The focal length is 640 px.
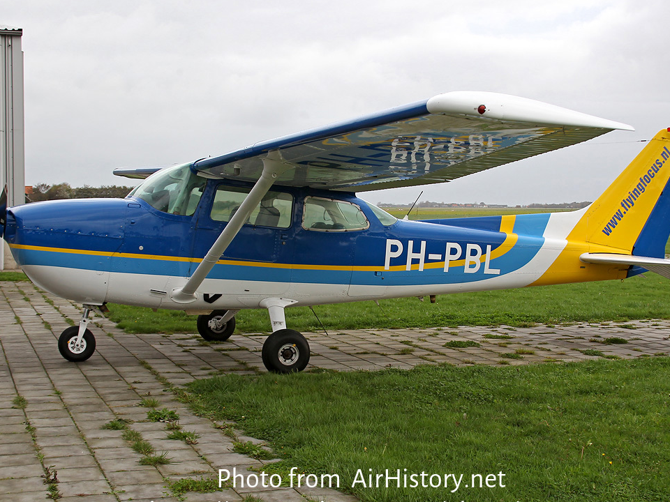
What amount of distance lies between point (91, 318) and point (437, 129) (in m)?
7.97

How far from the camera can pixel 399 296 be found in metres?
8.64

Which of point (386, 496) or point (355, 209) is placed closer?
point (386, 496)

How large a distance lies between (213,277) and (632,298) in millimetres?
11311

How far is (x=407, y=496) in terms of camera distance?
12.3ft

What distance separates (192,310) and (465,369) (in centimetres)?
338

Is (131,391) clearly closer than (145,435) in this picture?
No

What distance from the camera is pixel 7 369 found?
7158 millimetres

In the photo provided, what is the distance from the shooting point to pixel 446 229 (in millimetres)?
8730

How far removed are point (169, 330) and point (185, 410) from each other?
4.47 metres

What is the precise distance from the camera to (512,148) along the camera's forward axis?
584cm

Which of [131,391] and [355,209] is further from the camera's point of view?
[355,209]

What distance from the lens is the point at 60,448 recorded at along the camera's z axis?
469 centimetres

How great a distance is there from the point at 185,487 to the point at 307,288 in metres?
4.19

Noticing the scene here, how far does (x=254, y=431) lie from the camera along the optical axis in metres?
5.12

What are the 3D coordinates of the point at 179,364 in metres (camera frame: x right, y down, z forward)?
(-1.86, 1.36, 7.72)

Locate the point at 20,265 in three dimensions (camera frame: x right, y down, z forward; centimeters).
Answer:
(-342, 16, 713)

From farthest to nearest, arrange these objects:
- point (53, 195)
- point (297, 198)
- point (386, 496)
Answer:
point (53, 195) → point (297, 198) → point (386, 496)

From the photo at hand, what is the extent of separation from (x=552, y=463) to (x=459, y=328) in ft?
22.2

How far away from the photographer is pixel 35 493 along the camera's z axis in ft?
12.7

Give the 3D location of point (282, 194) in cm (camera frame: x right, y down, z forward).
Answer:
(-64, -70, 788)

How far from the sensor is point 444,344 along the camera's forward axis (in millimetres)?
9439

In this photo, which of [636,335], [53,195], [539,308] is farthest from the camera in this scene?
[53,195]
